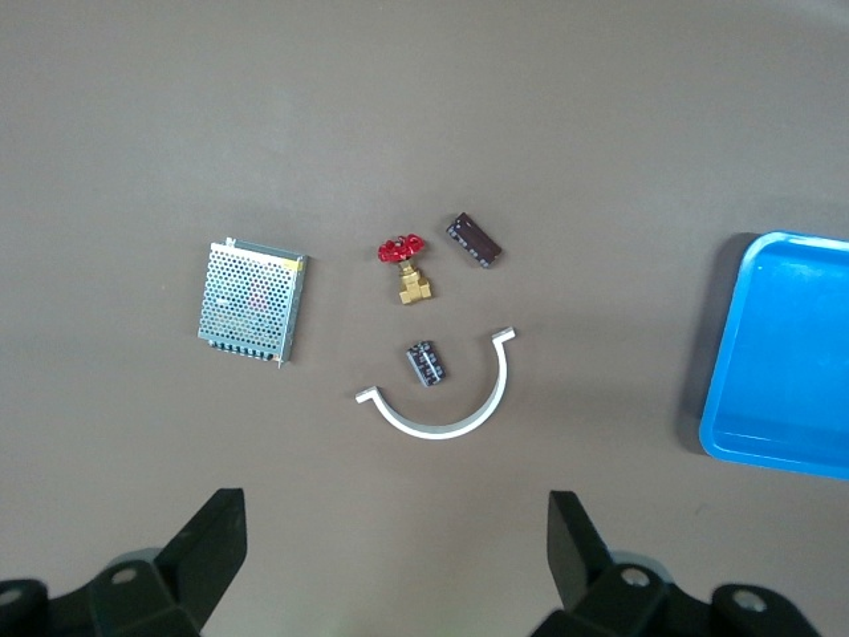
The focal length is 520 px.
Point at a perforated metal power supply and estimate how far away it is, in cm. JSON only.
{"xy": [255, 282], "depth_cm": 57.1}
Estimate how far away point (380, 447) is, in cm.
63.2
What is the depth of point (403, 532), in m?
0.648
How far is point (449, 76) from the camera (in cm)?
56.2
